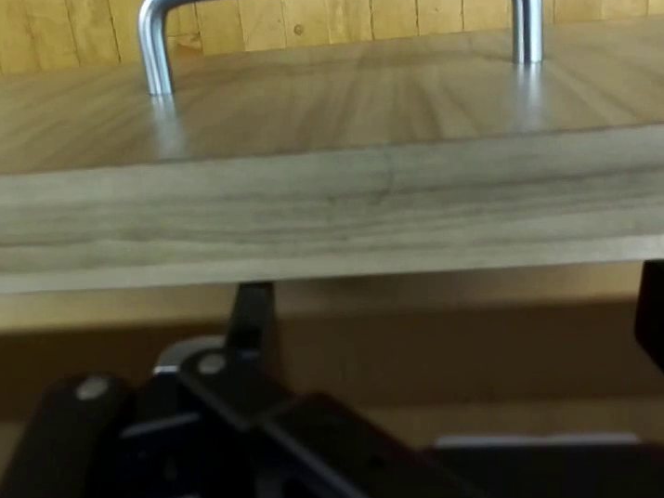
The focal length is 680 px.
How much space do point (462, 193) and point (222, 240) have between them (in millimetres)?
44

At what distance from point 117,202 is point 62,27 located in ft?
2.837

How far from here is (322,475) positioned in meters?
0.085

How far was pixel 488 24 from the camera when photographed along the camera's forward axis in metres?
0.855

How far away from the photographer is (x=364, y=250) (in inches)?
4.88

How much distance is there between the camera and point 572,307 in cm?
24.2

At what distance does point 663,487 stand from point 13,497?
0.273ft

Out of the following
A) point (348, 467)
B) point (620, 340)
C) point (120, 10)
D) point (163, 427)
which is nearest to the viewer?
point (348, 467)

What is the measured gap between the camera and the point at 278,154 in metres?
0.118

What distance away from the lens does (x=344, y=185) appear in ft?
0.391

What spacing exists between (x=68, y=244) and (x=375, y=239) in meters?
0.056

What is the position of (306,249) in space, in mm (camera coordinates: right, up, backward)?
(-5, 0, -124)

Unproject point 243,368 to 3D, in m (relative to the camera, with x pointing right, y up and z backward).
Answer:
(-0.015, -0.020, -0.116)

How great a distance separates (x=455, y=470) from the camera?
0.290ft

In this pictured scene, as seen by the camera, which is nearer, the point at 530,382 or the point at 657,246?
the point at 657,246

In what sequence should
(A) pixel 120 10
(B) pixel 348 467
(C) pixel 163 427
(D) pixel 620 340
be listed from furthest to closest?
(A) pixel 120 10 → (D) pixel 620 340 → (C) pixel 163 427 → (B) pixel 348 467

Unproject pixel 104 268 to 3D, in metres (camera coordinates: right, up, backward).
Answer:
(-0.042, -0.004, -0.125)

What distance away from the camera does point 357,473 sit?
0.085m

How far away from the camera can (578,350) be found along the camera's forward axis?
24.9 cm

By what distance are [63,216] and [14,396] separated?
0.179 meters

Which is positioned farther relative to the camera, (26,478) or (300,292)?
(300,292)

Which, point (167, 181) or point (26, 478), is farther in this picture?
point (167, 181)
